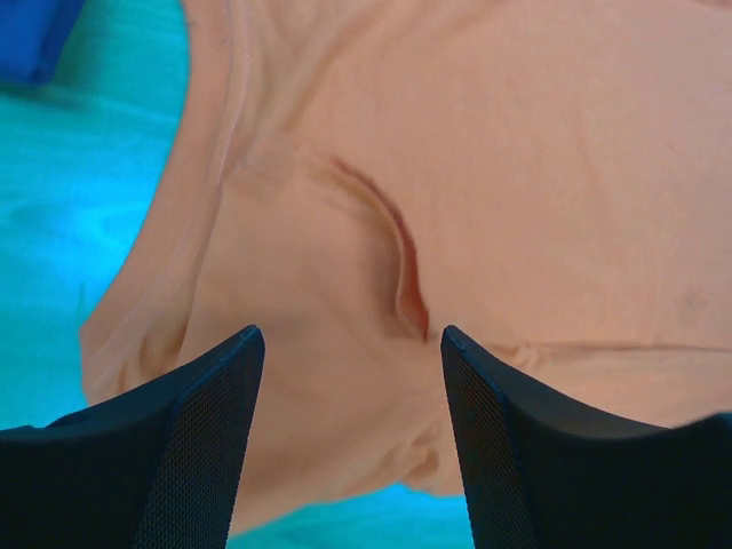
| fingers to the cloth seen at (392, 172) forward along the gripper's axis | 114 mm |
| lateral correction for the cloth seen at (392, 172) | right |
